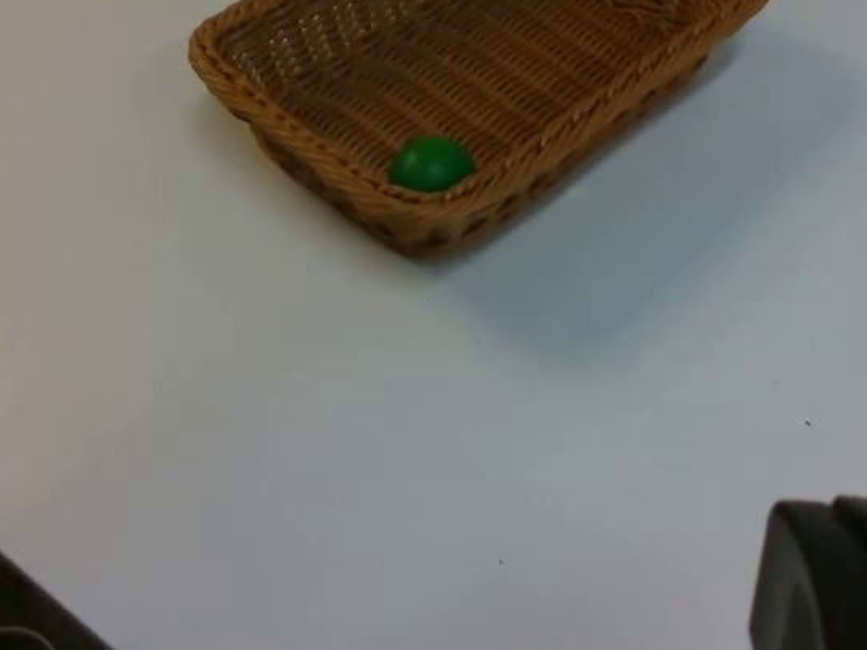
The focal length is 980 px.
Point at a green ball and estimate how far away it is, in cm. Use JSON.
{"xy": [431, 164], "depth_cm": 47.8}
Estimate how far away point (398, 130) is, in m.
0.55
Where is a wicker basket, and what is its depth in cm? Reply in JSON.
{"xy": [516, 23], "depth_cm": 61.6}
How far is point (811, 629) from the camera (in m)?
0.10
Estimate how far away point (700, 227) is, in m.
0.53
